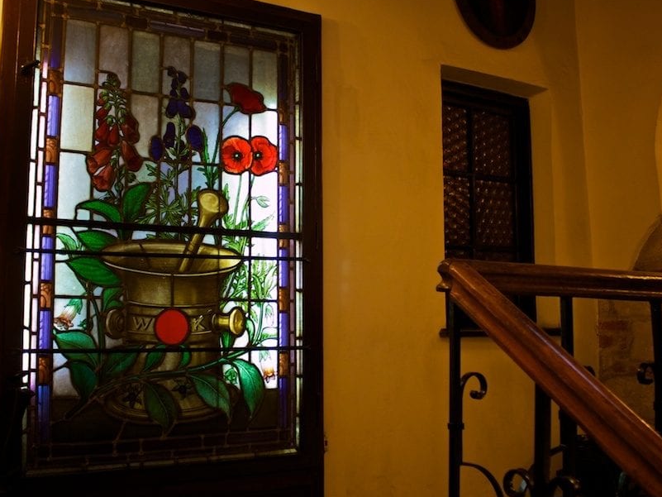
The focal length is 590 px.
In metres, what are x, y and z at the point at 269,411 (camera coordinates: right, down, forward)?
(-0.24, 0.63, 2.26)

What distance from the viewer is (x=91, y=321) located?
2.04 metres

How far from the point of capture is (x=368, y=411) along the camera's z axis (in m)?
2.45

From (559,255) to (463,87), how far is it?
1.00 meters

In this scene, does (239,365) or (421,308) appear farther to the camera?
(421,308)

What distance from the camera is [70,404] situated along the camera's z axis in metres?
1.98

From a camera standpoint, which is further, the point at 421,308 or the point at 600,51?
the point at 600,51

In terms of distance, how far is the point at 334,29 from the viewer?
2590 millimetres

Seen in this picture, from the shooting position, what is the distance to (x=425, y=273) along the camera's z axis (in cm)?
267

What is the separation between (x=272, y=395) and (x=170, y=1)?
1.56 metres

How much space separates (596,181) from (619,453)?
2.68 m

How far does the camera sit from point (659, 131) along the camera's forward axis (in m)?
2.90

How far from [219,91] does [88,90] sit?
482mm

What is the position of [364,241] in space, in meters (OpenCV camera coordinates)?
(0.14, -0.03, 2.54)

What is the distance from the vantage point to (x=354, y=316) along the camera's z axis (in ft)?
8.14

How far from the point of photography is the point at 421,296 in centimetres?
264

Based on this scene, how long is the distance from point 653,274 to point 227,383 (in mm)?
1549

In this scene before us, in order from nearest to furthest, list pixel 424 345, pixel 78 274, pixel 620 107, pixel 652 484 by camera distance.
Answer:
pixel 652 484 → pixel 78 274 → pixel 424 345 → pixel 620 107

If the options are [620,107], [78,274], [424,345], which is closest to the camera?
[78,274]

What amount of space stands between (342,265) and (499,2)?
1.64 meters

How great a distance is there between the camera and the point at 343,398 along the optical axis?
2.41 meters

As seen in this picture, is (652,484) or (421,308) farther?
(421,308)

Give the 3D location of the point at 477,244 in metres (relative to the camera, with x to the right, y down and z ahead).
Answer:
(0.74, -0.02, 3.00)
